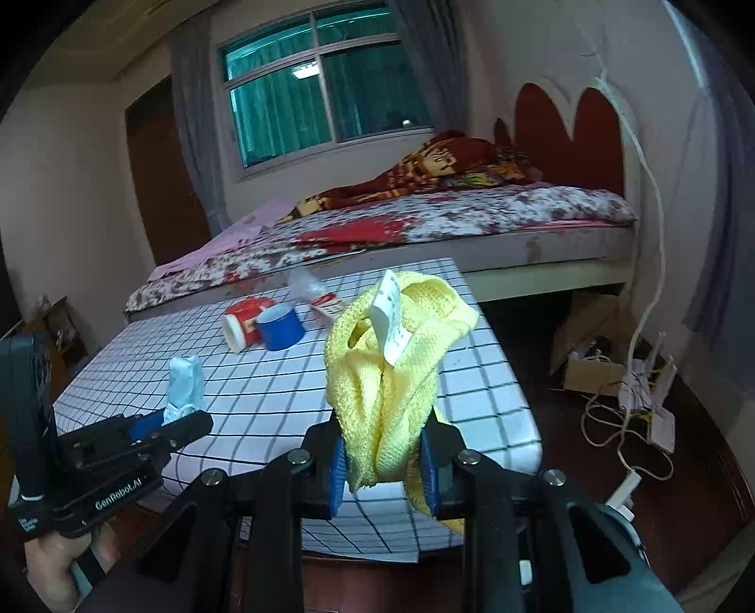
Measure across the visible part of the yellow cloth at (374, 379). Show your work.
Actual span ≈ 4.4 cm
Opposite edges: (326, 367), (436, 396)
Span in pixels = sqrt((436 - 326)^2 + (396 - 367)^2) = 114 px
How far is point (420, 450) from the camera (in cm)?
9.6
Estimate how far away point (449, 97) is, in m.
1.543
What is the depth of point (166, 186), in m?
1.826
